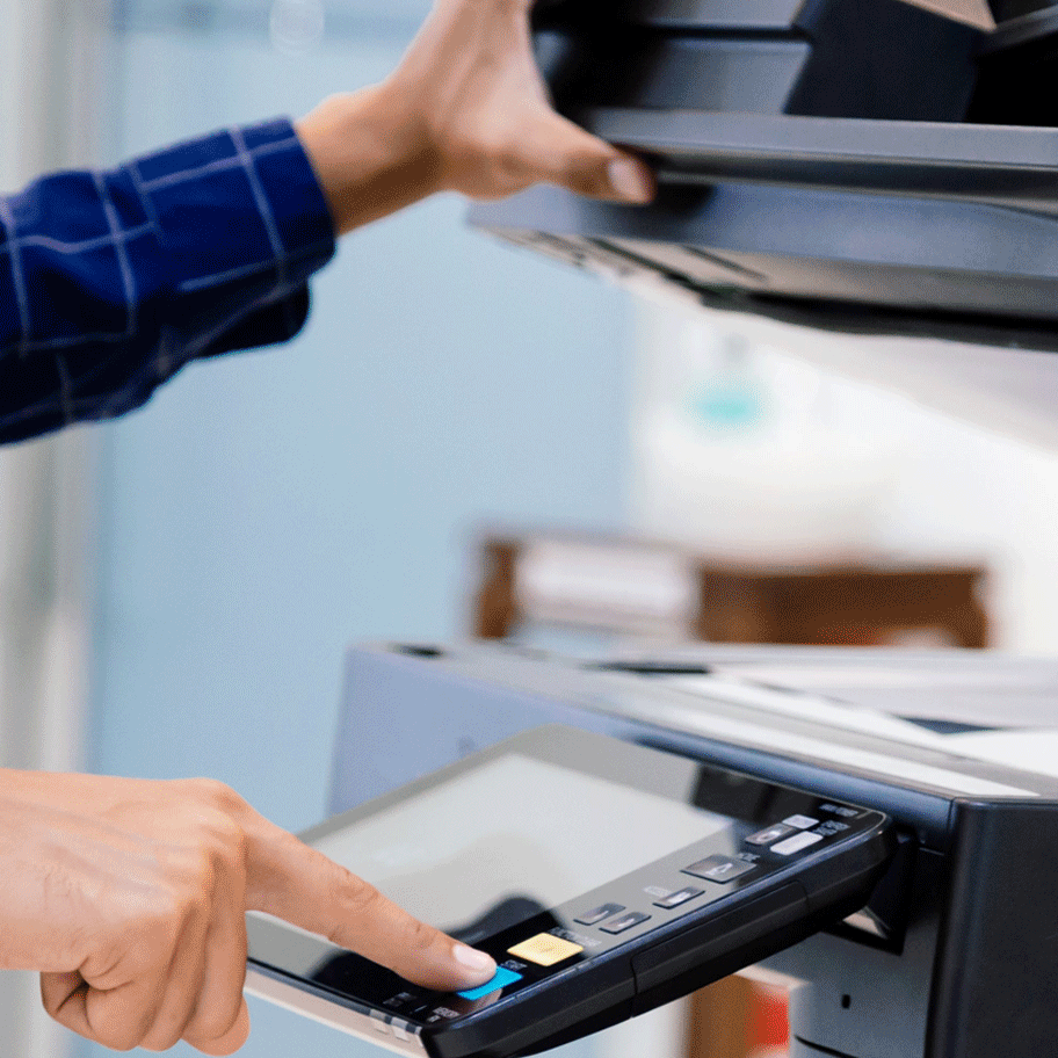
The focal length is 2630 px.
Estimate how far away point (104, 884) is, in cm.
81.2
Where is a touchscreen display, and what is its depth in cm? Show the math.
Location: (512, 842)
Opposite edges: (326, 854), (726, 820)
Size in the image = sqrt((726 - 326)**2 + (854 - 820)**2) = 401 px
True size ~ 14.0 cm
Distance from the camera = focal length * true size / size in the image = 2630 * 14.0 / 401 = 91.8 cm
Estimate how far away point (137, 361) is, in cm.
118.0
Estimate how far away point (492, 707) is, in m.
1.02
